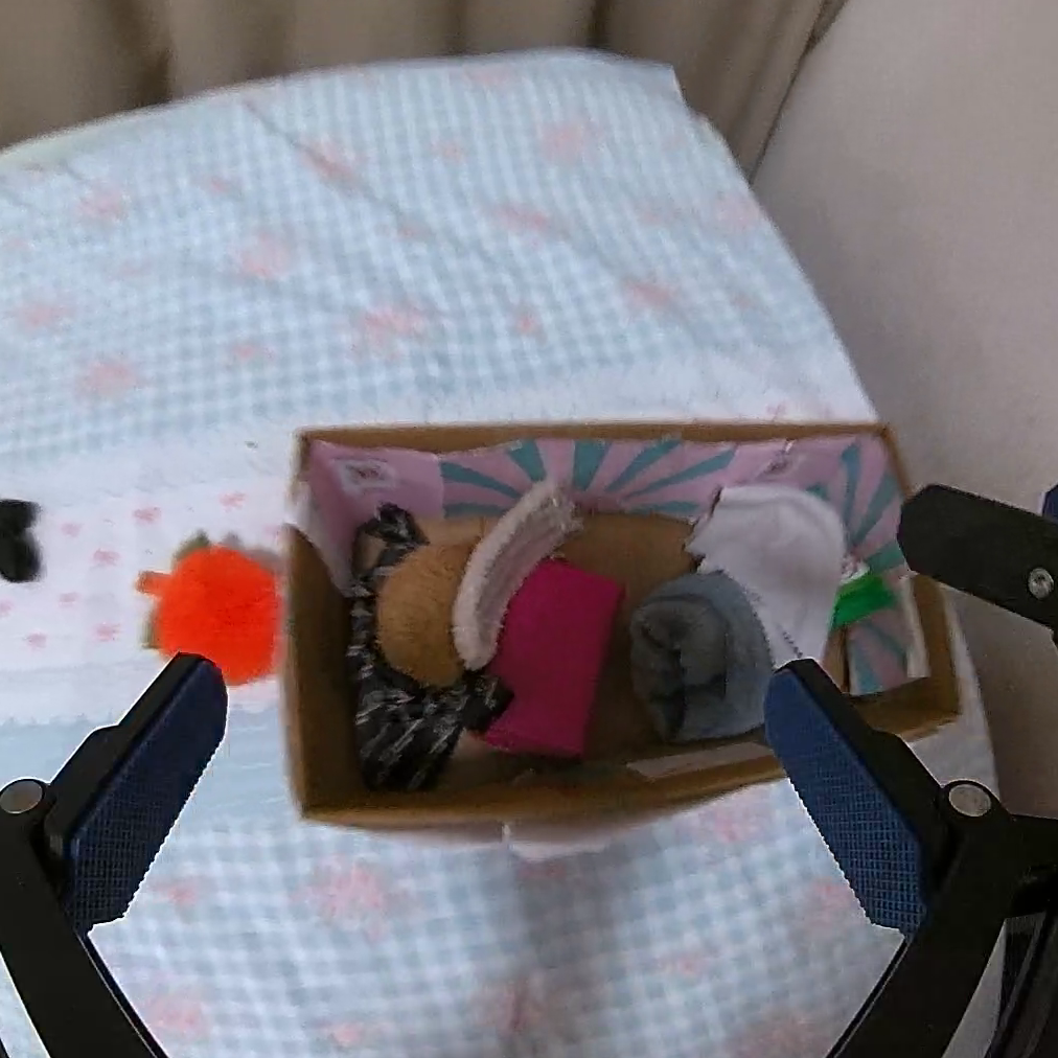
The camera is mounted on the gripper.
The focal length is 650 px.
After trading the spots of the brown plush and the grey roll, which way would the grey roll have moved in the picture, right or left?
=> left
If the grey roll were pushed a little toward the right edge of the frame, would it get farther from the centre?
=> yes
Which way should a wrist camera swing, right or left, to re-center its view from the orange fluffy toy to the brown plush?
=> right
